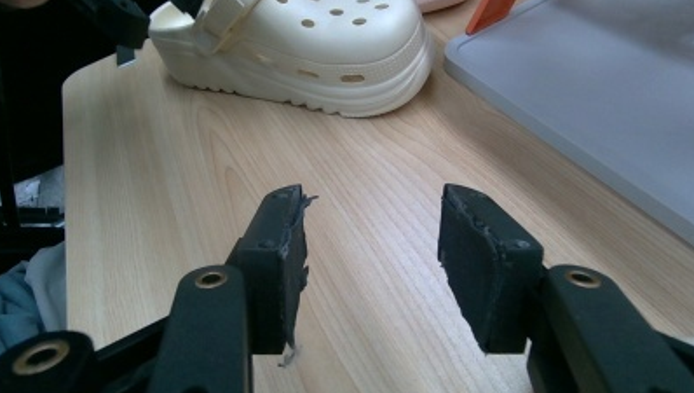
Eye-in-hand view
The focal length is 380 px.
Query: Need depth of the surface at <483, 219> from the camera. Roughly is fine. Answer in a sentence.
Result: It's 8 cm away.
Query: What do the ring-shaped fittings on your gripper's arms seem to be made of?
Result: They seem to be made of brass-coloured metal.
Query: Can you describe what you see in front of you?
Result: My two dark gripper fingers are open above a table, with a cream clog full of holes behind them and a flat grey tray-like object to the right.
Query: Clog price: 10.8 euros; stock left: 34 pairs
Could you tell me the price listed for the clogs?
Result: The listed price is 10.8 euros.
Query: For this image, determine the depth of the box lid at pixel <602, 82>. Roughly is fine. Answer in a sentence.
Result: I'd say 25 cm.
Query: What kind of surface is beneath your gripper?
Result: It is a light tabletop with a wood-grain pattern.
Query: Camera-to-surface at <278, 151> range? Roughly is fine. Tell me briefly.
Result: About 28 cm from the camera.
